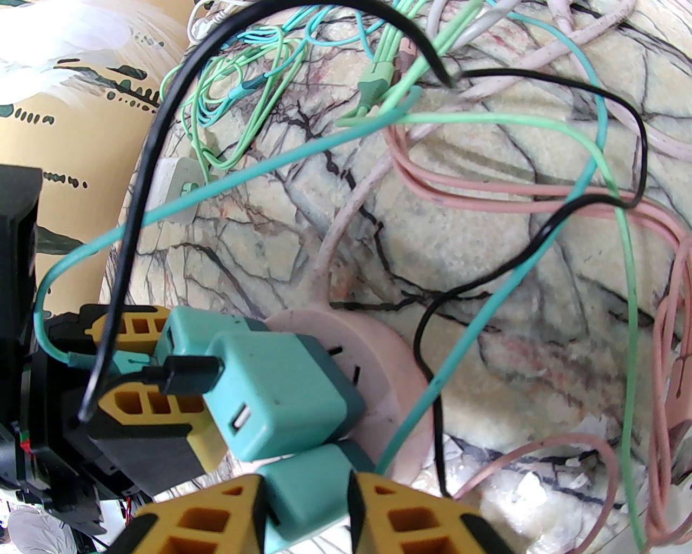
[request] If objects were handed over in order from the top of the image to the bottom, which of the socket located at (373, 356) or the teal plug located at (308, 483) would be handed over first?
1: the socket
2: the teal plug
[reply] 1
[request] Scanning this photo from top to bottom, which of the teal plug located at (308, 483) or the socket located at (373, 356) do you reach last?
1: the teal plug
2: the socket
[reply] 1
